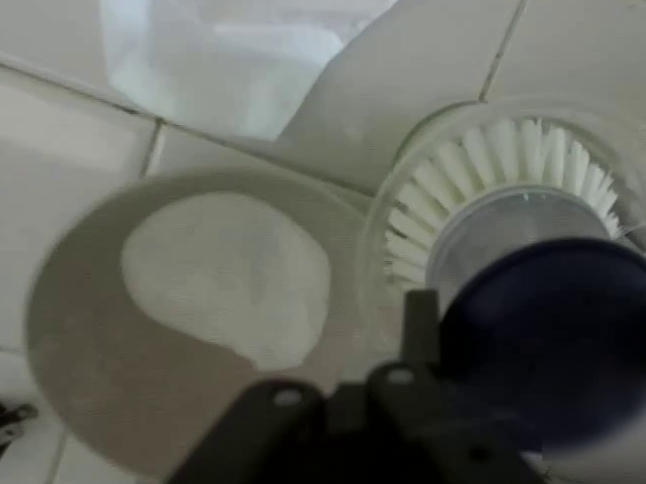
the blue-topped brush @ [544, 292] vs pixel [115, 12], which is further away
pixel [115, 12]
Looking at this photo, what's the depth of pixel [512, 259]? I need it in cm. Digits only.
14.9
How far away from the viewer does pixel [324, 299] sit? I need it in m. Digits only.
0.292
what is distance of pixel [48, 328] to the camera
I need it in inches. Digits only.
9.9
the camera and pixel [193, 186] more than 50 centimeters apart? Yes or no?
no
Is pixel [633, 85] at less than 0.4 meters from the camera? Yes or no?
yes
